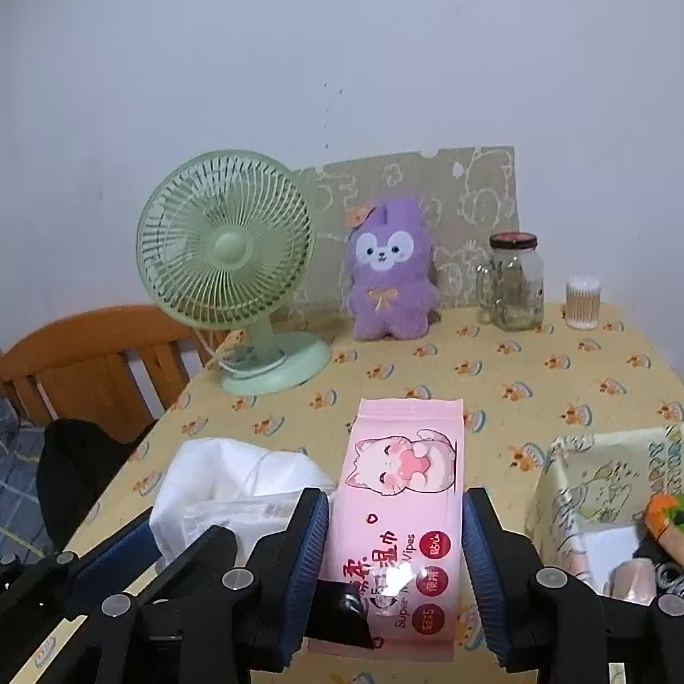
the green fan at (226, 235) depth from viewpoint:
40cm
estimated width of the purple plush at (394, 296):
12cm
the pale-yellow cartoon-printed paper-lined box at (595, 483) camera distance:
24cm
the purple plush at (394, 296) camera depth:
60cm
